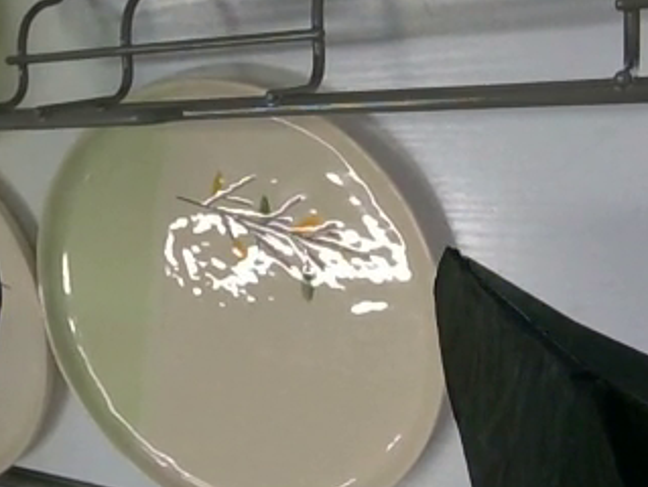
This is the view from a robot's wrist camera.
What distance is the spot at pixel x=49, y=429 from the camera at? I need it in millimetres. 438 millimetres
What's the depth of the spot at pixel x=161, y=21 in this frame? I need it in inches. 13.5 inches
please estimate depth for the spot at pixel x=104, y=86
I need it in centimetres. 36.5 centimetres
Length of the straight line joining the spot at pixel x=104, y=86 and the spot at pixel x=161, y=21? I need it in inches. 1.8 inches
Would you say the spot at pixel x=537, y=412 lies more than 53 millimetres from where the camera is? Yes
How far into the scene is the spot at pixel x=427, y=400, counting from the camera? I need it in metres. 0.334 metres
